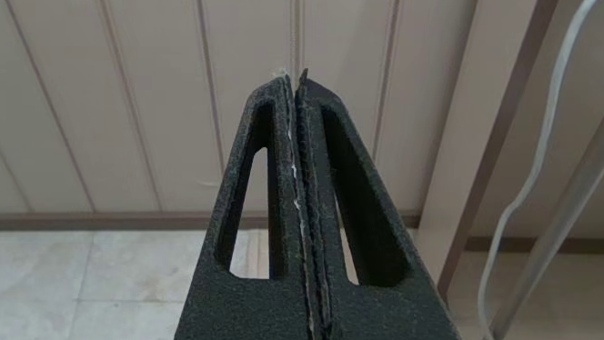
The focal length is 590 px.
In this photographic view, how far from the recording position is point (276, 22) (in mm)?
691

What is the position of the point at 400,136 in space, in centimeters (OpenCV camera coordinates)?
(13.6, -4.8, 85.2)

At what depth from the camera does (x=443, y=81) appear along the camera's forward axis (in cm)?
77.3

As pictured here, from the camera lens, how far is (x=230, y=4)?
666 millimetres

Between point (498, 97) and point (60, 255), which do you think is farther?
point (60, 255)

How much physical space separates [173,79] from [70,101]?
14.8 centimetres

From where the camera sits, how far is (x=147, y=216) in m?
0.971

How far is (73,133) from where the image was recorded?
2.670 feet

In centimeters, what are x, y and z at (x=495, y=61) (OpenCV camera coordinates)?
(18.7, -10.7, 59.3)

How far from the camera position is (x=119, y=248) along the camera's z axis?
95.4cm

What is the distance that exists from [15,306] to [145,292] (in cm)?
20.1

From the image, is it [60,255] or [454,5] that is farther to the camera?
[60,255]

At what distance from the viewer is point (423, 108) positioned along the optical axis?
811 mm

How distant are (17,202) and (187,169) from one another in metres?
0.297

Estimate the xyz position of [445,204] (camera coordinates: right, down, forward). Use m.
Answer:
(0.188, 0.044, 0.822)

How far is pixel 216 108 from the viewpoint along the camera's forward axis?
0.795 metres

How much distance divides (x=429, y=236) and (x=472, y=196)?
0.795ft

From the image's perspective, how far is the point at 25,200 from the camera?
925 mm

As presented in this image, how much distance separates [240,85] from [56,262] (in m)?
0.442

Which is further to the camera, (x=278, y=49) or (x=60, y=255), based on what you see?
(x=60, y=255)

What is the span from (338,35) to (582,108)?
34.5cm
